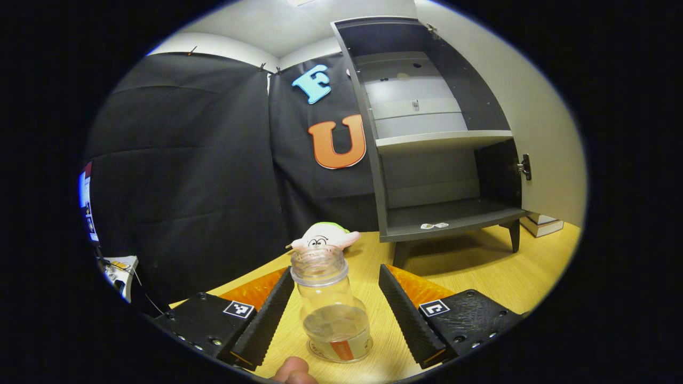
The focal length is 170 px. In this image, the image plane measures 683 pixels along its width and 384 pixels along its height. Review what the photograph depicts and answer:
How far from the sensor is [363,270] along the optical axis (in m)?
0.41

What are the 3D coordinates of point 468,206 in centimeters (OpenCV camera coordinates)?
(35.2, 3.9, 37.1)

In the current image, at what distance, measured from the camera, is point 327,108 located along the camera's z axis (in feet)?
2.65

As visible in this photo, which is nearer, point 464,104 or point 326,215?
point 464,104

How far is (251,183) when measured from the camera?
76.4 centimetres

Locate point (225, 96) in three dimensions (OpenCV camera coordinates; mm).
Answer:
(-626, -604, 627)

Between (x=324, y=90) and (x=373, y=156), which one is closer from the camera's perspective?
(x=373, y=156)

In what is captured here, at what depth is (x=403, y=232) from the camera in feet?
0.97

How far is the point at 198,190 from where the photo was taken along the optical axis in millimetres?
544

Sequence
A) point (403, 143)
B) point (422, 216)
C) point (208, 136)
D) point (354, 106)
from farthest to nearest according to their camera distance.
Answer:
point (354, 106) → point (208, 136) → point (422, 216) → point (403, 143)

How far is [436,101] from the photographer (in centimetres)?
46.8

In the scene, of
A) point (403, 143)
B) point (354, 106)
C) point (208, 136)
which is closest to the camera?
point (403, 143)

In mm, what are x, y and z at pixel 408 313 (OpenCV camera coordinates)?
(40, 79, 70)

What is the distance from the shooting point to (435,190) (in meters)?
0.49

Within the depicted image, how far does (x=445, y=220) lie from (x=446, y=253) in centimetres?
14.7

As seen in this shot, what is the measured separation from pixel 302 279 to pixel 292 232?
0.85 metres

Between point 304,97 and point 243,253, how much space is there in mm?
1026

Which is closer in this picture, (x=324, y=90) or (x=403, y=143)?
(x=403, y=143)

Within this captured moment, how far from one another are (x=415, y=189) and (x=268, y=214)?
701 millimetres

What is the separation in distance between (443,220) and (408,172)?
0.23m

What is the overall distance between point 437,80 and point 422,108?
0.19m

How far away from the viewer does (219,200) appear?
62.1 cm

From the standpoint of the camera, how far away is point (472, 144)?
0.32m
